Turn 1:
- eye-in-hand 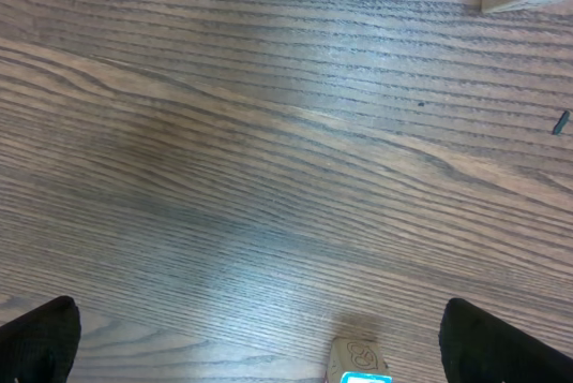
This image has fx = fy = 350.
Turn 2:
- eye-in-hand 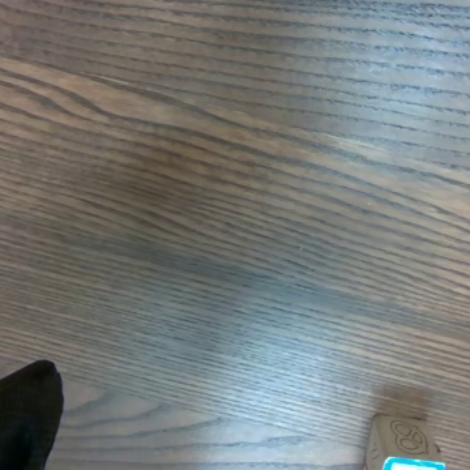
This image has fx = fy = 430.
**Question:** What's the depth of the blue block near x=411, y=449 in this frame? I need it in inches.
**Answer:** ~8.6 inches

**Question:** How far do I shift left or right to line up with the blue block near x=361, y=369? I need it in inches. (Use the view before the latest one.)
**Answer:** 2.6 inches to the right

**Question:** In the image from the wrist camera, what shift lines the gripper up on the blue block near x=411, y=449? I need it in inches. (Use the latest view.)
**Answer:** 2.8 inches to the right, 4.9 inches down

